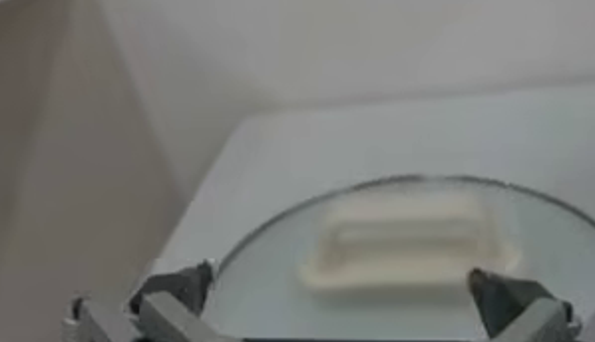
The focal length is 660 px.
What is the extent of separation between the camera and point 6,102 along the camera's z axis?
830 mm

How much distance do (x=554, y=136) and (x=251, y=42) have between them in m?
0.335

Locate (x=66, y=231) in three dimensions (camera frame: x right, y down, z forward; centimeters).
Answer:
(-31.7, 8.2, 91.8)

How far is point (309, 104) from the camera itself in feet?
2.423

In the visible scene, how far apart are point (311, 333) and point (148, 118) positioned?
1.498 feet

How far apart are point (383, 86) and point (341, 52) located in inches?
2.31

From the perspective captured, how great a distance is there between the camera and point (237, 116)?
77.0 centimetres

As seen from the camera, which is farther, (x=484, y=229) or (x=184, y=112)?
(x=184, y=112)

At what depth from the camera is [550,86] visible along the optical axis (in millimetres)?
668

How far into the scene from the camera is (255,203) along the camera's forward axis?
0.569m

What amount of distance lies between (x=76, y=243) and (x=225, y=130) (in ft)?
0.990

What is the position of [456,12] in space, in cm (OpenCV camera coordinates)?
(16.4, -16.2, 65.7)

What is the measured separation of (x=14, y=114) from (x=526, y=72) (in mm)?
621

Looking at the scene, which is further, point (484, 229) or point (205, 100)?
point (205, 100)

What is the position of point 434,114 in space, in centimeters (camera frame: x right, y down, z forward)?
(13.8, -5.8, 65.2)

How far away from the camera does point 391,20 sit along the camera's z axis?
676 mm

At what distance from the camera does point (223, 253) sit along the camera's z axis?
0.514 m

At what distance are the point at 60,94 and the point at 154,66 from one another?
13.5cm

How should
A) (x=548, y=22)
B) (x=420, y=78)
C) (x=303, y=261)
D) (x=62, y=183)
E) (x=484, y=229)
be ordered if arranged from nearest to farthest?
1. (x=484, y=229)
2. (x=303, y=261)
3. (x=548, y=22)
4. (x=420, y=78)
5. (x=62, y=183)

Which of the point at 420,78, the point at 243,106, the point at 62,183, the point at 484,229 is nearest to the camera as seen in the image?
the point at 484,229

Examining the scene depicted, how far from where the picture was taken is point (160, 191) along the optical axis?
0.851 metres

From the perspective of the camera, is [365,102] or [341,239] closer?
[341,239]

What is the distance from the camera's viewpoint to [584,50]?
0.649 m
